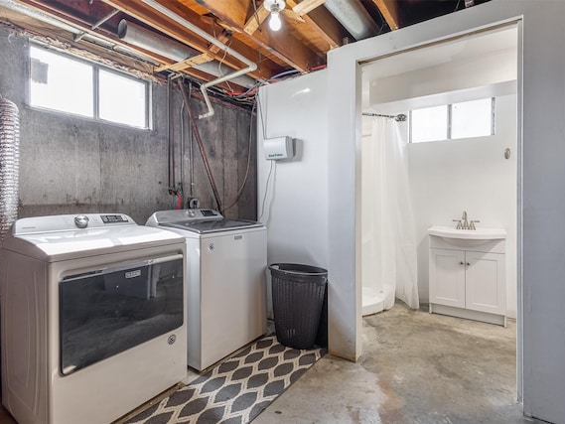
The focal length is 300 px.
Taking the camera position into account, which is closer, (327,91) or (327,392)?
(327,392)

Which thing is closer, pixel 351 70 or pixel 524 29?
pixel 524 29

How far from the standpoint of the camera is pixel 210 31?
2.20 m

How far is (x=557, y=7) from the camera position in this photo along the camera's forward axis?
147cm

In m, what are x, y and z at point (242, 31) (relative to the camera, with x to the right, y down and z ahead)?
(-0.26, -1.19, 1.97)

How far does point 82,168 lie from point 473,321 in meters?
3.68

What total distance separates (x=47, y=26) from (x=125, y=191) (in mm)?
1177

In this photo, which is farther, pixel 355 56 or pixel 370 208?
pixel 370 208

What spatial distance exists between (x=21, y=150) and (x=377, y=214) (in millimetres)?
3094

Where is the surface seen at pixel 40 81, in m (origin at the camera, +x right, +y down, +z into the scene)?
(-1.63, -0.88, 2.06)

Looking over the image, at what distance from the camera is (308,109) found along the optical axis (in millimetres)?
2653

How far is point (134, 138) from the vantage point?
250 cm

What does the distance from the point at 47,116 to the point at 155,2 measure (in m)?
1.06

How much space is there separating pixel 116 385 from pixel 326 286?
1.47 m

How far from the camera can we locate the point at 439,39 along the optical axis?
181 centimetres

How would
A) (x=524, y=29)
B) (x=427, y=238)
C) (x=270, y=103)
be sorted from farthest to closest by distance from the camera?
(x=427, y=238) > (x=270, y=103) > (x=524, y=29)

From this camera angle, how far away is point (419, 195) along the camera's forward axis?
3.45 metres

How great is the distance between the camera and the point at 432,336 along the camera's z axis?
2.57m

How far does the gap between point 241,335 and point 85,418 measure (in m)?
1.08

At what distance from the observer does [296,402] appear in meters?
1.76

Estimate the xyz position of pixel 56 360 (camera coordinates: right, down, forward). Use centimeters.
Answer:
(-106, 70, 144)

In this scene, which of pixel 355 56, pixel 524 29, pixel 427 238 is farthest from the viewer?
pixel 427 238

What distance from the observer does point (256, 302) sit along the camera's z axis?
8.24 feet
